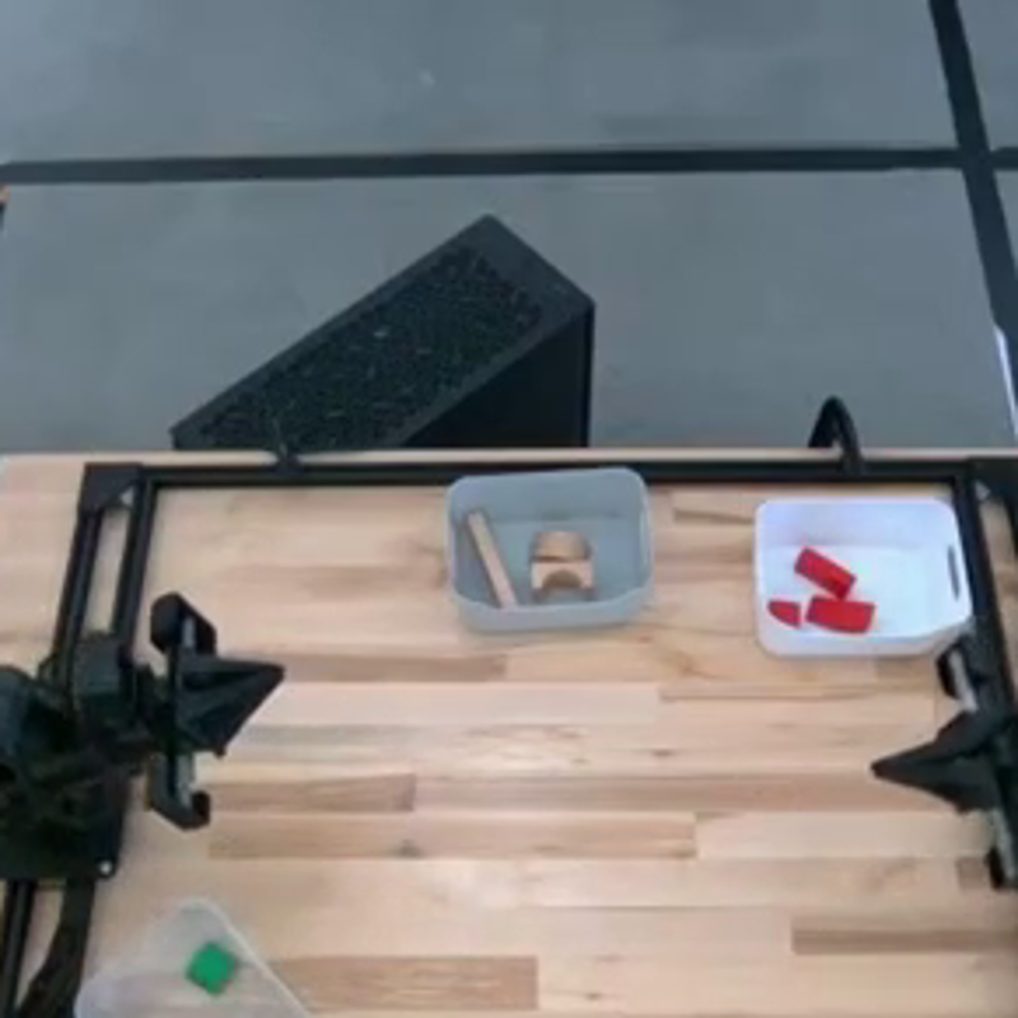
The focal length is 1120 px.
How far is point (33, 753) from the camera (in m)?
0.791
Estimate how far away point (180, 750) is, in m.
0.806
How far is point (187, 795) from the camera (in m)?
0.785
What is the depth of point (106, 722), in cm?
78.9
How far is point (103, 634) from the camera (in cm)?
78.9
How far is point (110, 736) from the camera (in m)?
0.799
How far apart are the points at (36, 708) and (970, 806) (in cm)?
66.8
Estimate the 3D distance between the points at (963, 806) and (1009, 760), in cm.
4.6
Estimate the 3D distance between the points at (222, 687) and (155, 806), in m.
0.107
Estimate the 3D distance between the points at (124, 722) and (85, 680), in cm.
4.5
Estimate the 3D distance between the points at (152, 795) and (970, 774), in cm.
56.7
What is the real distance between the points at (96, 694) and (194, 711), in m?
0.067
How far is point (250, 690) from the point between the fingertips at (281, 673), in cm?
2.6
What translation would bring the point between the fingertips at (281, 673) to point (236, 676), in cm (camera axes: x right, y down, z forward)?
-3.3, 0.3, -0.1
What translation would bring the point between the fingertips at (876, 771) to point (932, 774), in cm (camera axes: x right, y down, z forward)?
3.7, 0.1, -1.0
